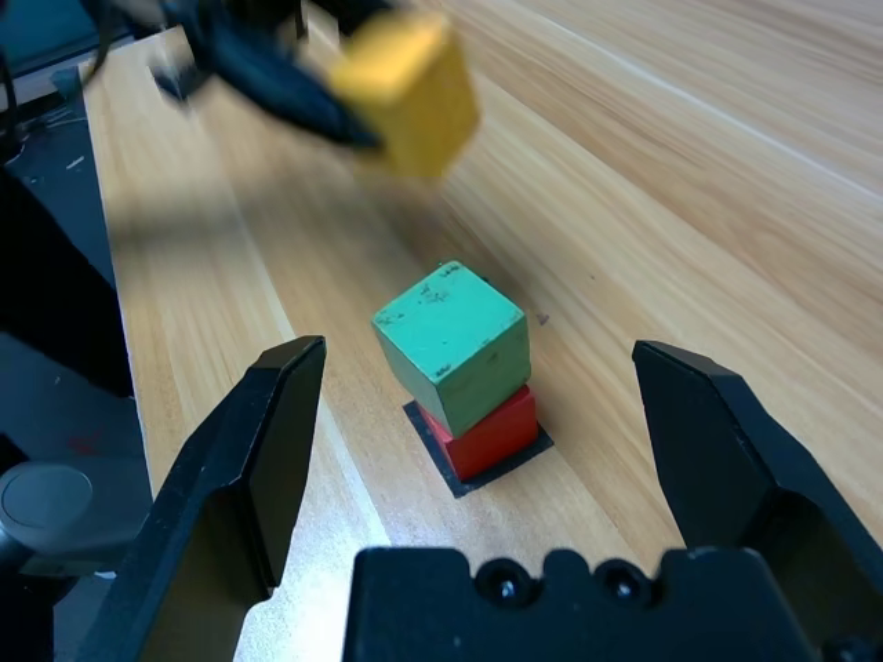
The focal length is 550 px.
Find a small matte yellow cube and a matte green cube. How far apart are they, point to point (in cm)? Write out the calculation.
Small matte yellow cube: at (400, 76), depth ≈ 18.3 cm
Matte green cube: at (451, 337), depth ≈ 18.9 cm
Offset in the image plane ≈ 9.0 cm
Depth offset = 18.9 - 18.3 = 0.6 cm
Distance = √(offset in the image plane² + depth offset²) = √(9.0² + 0.6²) = 9.0 cm
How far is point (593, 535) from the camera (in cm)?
22.0
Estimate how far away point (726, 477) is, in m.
0.089
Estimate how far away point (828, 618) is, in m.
0.071
